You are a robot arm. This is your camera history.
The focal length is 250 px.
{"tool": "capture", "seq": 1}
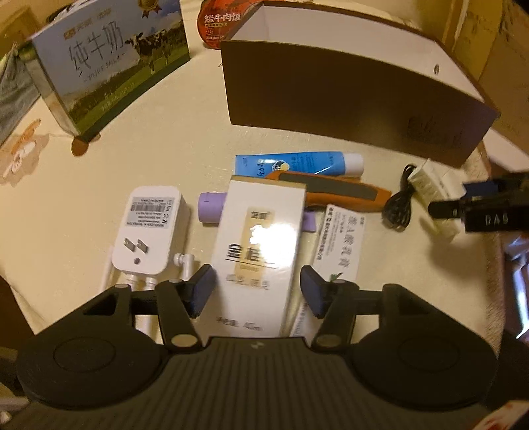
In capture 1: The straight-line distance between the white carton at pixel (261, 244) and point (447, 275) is 20.9cm.
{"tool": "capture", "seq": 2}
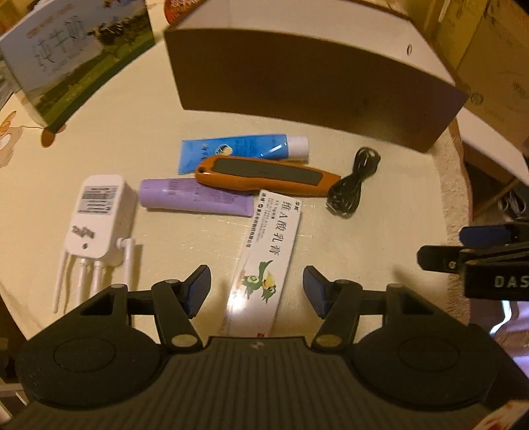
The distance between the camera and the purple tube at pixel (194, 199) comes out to 22.3cm.
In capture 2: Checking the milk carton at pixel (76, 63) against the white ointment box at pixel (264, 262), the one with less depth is the white ointment box.
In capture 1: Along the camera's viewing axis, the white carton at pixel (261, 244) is 15.5cm out.
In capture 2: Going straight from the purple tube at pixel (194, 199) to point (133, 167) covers 9.9cm.
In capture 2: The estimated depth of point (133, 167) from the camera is 25.7cm.
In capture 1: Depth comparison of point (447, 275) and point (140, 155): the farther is point (140, 155).
